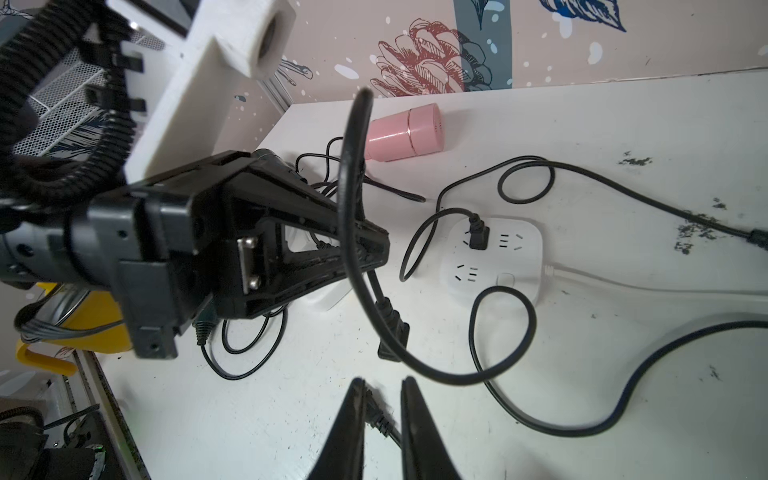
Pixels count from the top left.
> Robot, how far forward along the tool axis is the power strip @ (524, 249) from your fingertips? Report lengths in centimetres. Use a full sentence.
Depth-wise, along the approach, the power strip @ (524, 249) lies in front of the fingers by 18 cm.
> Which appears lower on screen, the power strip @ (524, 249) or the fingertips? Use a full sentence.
In the camera image, the fingertips appear lower than the power strip @ (524, 249).
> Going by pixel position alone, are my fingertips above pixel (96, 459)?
Yes.
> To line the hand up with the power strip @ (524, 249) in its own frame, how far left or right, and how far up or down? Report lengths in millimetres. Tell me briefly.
You'd move 145 mm right and 47 mm down.
